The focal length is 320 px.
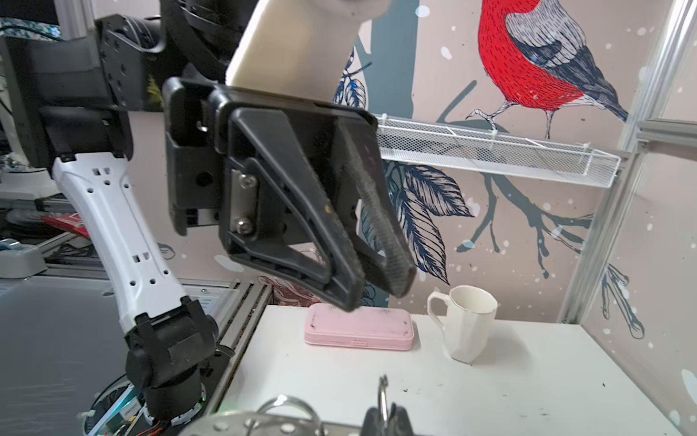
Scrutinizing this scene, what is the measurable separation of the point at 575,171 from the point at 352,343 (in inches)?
20.70

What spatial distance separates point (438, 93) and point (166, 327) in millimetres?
561

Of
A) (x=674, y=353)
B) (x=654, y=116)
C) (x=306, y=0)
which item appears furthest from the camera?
(x=654, y=116)

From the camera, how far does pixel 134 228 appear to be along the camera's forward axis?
1.347ft

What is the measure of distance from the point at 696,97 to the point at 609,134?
0.441ft

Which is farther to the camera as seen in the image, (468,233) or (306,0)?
(468,233)

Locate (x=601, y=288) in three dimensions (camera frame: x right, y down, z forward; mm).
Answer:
(578, 151, 658)

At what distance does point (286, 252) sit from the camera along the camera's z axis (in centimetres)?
14.7

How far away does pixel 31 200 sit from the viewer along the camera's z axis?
3.728 ft

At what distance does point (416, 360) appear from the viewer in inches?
21.69

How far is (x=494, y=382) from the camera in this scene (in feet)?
1.67

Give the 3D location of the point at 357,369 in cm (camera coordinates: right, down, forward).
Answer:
(1.8, 24.0, 52.9)

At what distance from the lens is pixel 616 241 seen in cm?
63.8

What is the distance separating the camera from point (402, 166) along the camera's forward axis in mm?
663

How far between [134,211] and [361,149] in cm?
37.5

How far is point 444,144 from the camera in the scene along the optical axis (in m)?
0.60

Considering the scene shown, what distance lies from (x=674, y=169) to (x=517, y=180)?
269mm

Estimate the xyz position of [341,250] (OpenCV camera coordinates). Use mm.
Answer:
(-2, 11, 112)

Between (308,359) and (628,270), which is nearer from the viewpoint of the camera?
(308,359)

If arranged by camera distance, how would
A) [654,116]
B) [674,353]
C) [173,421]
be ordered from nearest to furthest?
[173,421] → [674,353] → [654,116]

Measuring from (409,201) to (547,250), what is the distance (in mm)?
344

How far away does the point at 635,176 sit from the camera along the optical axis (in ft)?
1.98
